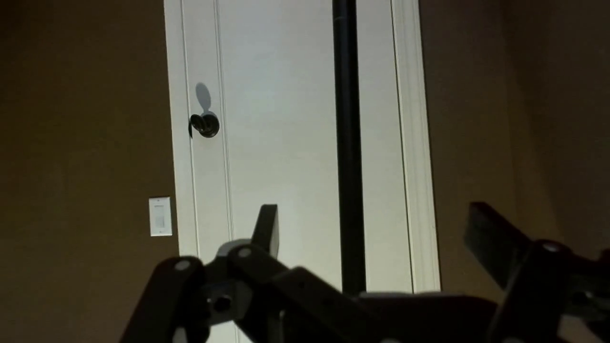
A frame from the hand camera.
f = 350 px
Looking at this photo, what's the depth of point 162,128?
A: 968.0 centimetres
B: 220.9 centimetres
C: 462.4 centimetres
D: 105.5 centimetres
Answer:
D
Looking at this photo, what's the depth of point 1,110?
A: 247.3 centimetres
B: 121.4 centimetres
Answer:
B
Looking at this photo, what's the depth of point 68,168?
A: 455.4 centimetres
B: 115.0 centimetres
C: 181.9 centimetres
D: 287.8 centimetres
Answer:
B
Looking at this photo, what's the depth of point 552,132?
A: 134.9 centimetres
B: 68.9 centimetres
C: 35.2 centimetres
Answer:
B
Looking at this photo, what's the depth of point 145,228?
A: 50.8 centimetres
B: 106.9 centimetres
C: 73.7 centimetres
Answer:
B
